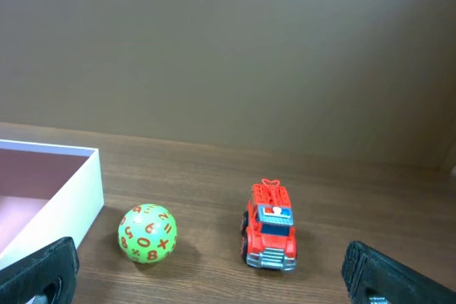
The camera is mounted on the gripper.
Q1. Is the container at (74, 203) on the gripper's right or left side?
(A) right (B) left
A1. B

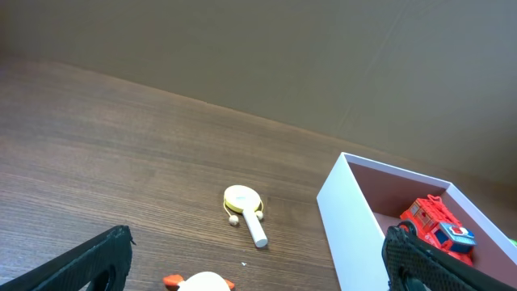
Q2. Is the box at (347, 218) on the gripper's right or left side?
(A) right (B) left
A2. A

